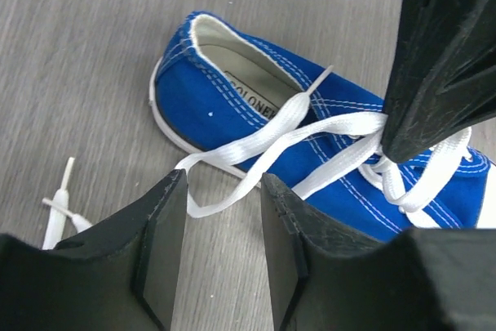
Along the direction of approach, how far does the blue shoe at (x=224, y=118) lie ahead of the tips? I need it in meters.
0.029 meters.

